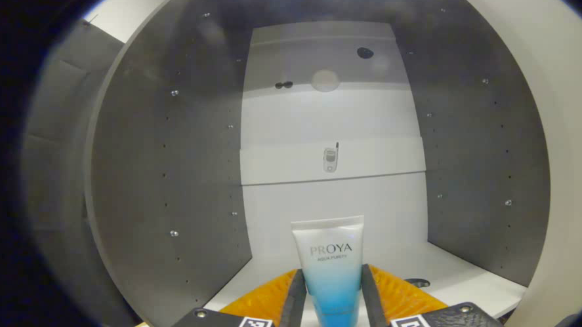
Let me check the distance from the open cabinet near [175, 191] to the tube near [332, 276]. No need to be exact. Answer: 0.19 metres.
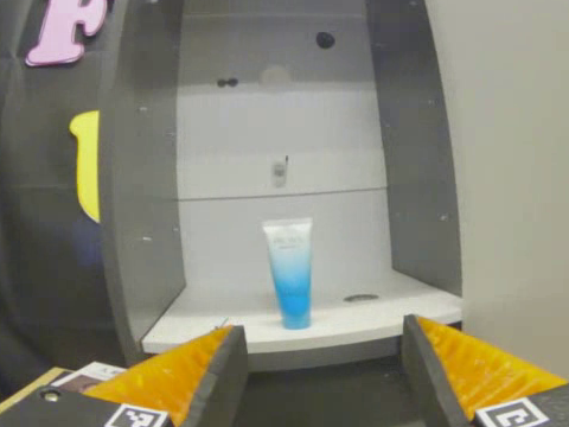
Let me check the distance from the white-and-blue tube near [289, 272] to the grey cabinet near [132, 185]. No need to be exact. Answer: 0.20 metres.
